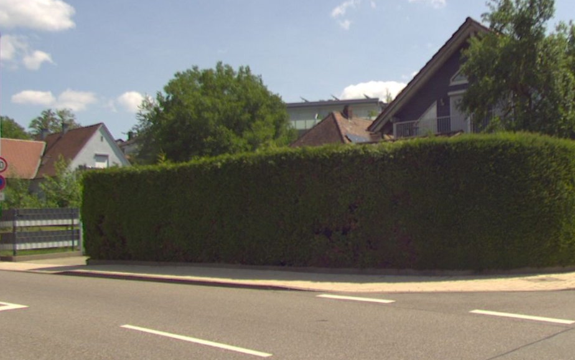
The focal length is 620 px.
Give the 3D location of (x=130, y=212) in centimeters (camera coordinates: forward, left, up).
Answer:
(1780, 426, -88)

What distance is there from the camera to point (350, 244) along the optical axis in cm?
1317

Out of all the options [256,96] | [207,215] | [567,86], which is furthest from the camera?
[256,96]

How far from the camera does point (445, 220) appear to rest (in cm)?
1270

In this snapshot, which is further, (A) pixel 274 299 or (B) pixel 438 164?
(B) pixel 438 164

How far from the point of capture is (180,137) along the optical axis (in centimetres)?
6004

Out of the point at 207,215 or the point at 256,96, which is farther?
the point at 256,96

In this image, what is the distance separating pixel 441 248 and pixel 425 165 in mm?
1713

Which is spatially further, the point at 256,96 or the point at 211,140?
the point at 256,96

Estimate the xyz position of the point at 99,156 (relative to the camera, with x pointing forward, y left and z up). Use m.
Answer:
(54.30, 15.47, 1.89)

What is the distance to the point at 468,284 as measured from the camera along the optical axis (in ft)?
38.2

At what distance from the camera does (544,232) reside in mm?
13029

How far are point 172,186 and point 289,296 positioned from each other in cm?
691

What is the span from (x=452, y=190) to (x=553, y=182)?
246 centimetres

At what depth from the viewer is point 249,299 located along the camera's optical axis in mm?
10610

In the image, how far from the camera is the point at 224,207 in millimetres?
15239

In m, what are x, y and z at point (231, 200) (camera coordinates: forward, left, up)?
(15.02, 1.28, -0.47)

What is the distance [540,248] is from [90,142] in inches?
1829

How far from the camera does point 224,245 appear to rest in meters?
15.2

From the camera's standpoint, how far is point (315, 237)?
1353 centimetres

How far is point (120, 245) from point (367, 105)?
56.9 metres

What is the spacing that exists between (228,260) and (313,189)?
3.04 metres

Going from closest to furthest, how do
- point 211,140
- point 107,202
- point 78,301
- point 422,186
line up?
point 78,301 < point 422,186 < point 107,202 < point 211,140
